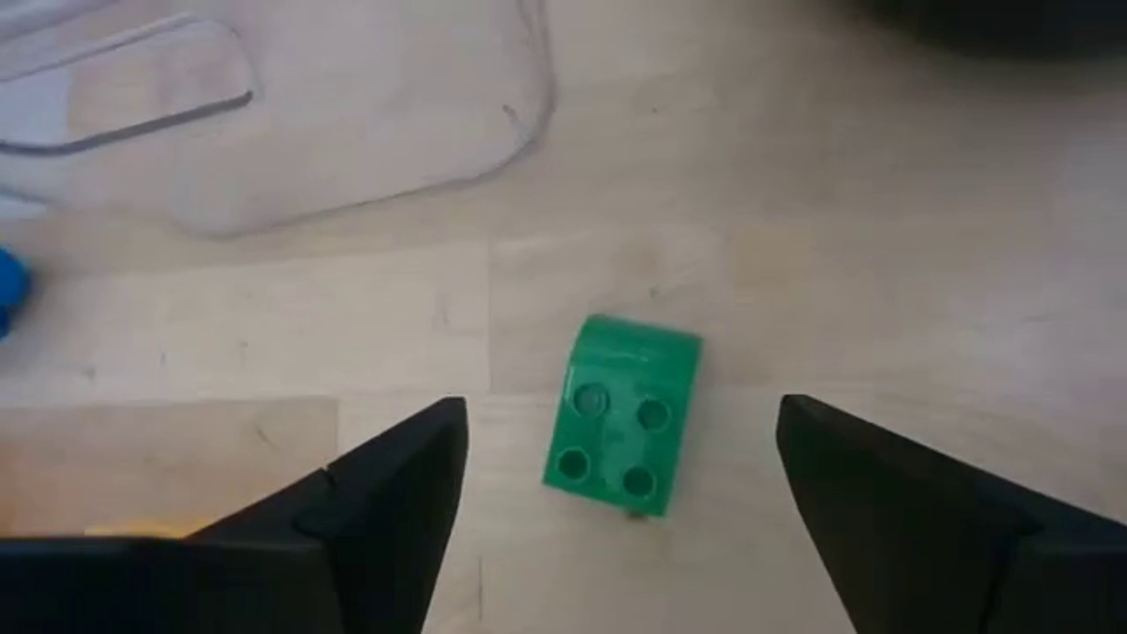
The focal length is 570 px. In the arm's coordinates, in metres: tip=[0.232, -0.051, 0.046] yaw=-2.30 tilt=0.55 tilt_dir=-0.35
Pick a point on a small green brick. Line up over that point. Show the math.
Small green brick: pixel (620, 414)
Going straight down, the gripper lands at: (641, 413)
Offset right in the image ≈ -0.006 m
Offset up in the image ≈ 0.000 m
Image right, in the arm's axes = (cos(yaw), sin(yaw)) = (cos(-2.30), sin(-2.30)) = (-0.666, -0.746)
Image up, in the arm's axes = (-sin(yaw), cos(yaw)) = (0.746, -0.666)
Move = offset right × image right + offset up × image up = -0.006 × (-0.666, -0.746) + 0.000 × (0.746, -0.666) = (0.004, 0.004) m
Goal = tip + move = (0.232, -0.051) + (0.004, 0.004) = (0.236, -0.047) m
Length of the move = √(0.004² + 0.004²) = 0.006 m
Already lined up (within 0.02 m)? 0.006 < 0.02, so yes
